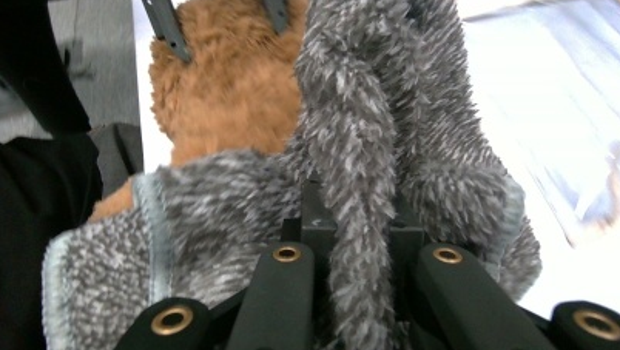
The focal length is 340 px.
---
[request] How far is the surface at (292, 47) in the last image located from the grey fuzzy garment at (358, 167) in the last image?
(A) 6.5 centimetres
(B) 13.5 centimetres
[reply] (B)
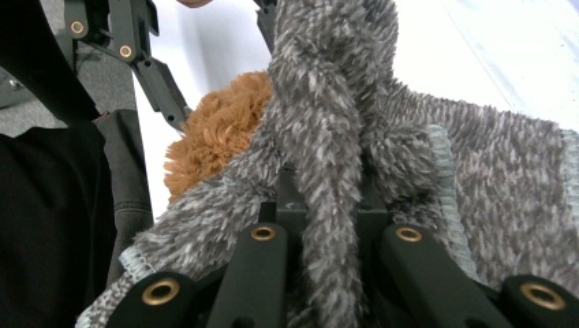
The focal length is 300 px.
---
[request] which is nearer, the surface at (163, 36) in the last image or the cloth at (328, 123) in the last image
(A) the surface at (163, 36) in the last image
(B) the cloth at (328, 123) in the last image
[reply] (B)
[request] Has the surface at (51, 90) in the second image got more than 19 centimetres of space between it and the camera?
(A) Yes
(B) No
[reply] (A)
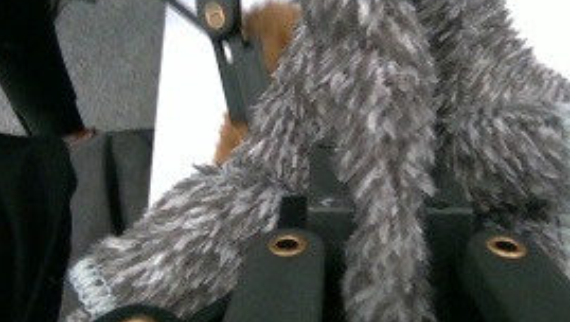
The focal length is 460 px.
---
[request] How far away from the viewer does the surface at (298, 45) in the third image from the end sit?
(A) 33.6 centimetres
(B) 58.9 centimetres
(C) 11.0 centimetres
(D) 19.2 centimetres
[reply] (D)
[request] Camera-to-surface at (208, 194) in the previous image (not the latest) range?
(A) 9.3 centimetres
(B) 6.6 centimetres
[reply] (A)
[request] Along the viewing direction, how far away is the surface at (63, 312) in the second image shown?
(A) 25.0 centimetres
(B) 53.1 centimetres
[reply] (A)
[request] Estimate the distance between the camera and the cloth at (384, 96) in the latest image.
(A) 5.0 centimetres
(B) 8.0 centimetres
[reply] (B)
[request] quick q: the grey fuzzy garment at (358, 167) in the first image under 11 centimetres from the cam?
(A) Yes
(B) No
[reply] (A)
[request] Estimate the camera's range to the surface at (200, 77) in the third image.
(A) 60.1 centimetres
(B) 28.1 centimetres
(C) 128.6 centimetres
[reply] (B)
